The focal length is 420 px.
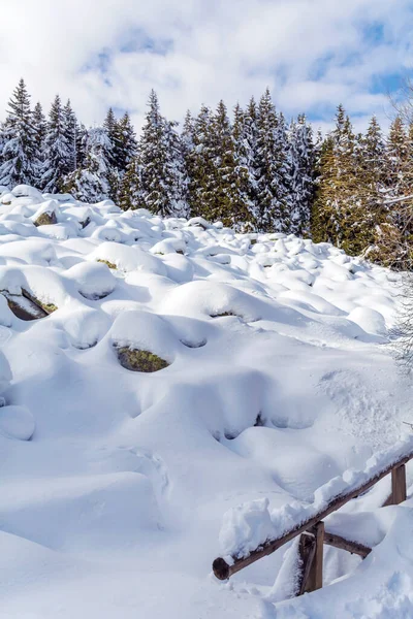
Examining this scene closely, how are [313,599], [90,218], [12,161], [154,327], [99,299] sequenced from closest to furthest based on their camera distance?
1. [313,599]
2. [154,327]
3. [99,299]
4. [90,218]
5. [12,161]

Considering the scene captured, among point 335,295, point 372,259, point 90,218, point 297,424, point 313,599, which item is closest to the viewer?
point 313,599

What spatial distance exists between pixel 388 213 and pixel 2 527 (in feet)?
15.5

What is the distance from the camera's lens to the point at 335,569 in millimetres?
3297

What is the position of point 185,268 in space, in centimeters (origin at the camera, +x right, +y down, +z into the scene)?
(-57, -109, 1134)

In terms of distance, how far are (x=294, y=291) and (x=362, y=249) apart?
15.0 m

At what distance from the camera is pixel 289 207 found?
99.4 ft

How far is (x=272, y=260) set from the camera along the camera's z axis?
1664 centimetres

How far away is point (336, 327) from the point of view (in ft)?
30.0

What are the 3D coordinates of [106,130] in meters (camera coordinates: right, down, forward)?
(-7.43, -13.36, 31.66)

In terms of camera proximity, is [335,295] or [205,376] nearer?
[205,376]

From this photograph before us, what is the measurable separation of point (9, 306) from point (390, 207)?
21.1 feet

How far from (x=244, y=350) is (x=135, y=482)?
3339 mm

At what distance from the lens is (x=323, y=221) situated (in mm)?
28344

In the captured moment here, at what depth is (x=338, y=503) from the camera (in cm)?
281

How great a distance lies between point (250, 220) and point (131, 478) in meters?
24.9

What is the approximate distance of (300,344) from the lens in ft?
24.2

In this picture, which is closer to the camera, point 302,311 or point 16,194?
point 302,311

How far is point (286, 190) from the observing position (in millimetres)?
29797

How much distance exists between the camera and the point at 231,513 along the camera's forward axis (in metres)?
2.34

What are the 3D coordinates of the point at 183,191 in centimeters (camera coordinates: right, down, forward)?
(-169, -860, 3091)

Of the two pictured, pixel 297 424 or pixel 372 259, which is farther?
pixel 372 259

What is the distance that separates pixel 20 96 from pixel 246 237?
883 inches
